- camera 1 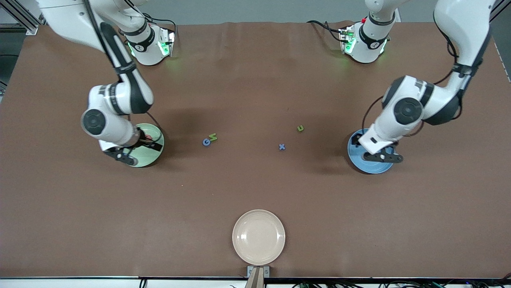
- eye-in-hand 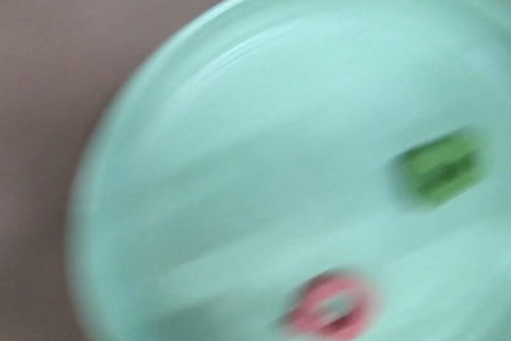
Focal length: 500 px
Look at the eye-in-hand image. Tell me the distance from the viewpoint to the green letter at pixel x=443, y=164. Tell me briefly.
From the lens, the green letter at pixel x=443, y=164 is about 0.198 m away.
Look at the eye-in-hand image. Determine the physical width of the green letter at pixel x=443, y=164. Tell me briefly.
The green letter at pixel x=443, y=164 is approximately 0.032 m in width.
